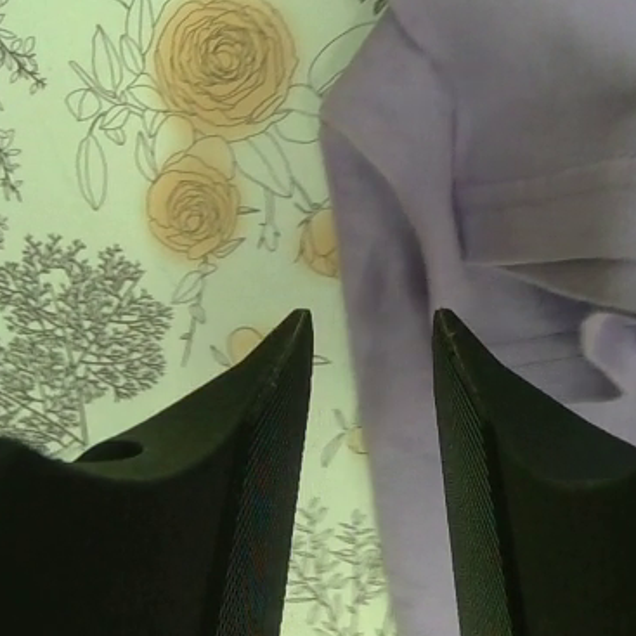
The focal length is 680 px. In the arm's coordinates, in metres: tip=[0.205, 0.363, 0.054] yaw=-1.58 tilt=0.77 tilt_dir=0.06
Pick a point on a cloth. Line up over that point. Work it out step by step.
Cloth: pixel (628, 115)
Spot straight below the gripper: (381, 290)
Gap right in the picture: about 0.051 m
Gap up in the picture: about 0.044 m
Picture right, in the arm's axes = (cos(yaw), sin(yaw)) = (cos(-1.58), sin(-1.58)) = (-0.009, -1.000)
Picture up, in the arm's axes = (-sin(yaw), cos(yaw)) = (1.000, -0.009)
Move = gap right * picture right + gap up * picture up = 0.051 * (-0.009, -1.000) + 0.044 * (1.000, -0.009) = (0.044, -0.051) m
New position = tip + move = (0.205, 0.363) + (0.044, -0.051) = (0.249, 0.312) m
Distance to move = sqrt(0.044^2 + (-0.051)^2) = 0.067 m
Lined up before moving (within 0.02 m)? 0.067 >= 0.02, so no
